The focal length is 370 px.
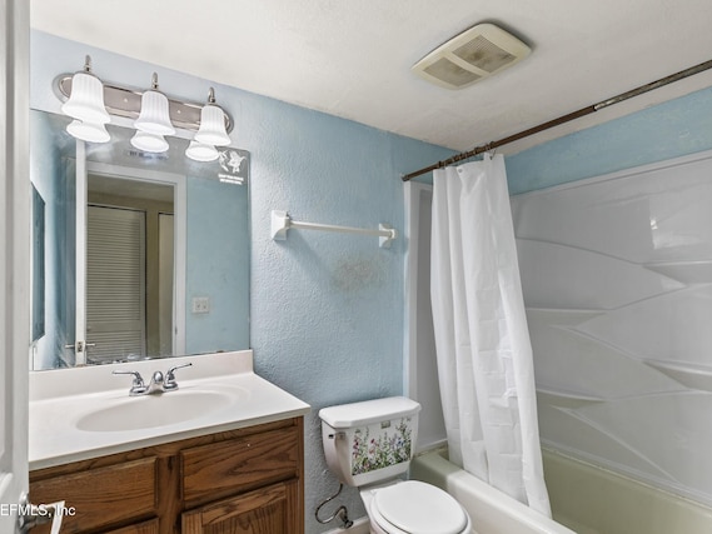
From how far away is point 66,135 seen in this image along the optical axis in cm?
130

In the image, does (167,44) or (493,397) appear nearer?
(167,44)

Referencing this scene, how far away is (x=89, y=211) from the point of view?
52.9 inches

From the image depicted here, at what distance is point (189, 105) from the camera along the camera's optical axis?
1.52m

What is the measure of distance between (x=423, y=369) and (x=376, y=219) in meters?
0.96

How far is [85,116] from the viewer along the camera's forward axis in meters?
1.25

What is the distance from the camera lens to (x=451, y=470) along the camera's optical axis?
1867 mm

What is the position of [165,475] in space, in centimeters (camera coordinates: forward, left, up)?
(102, 53, -58)

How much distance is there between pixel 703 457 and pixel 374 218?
5.92ft

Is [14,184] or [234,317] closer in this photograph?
[14,184]

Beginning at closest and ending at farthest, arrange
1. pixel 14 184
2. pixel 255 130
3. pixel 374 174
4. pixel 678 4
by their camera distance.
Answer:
1. pixel 14 184
2. pixel 678 4
3. pixel 255 130
4. pixel 374 174

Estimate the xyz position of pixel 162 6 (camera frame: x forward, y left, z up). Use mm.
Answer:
(1156, 619, 830)

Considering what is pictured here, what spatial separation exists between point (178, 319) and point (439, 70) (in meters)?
1.46

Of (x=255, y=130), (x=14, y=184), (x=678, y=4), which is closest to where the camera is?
(x=14, y=184)

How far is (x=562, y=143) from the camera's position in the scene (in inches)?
86.0

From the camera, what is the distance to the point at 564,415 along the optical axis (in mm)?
2152

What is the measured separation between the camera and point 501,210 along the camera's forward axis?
5.71 ft

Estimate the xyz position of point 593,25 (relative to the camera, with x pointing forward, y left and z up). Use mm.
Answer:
(1294, -799, 816)

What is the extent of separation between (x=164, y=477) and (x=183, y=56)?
1.46 m

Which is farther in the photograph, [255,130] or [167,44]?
[255,130]

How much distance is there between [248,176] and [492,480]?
1783 mm

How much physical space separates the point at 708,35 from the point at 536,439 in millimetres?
1628

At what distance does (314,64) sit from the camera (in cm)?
147
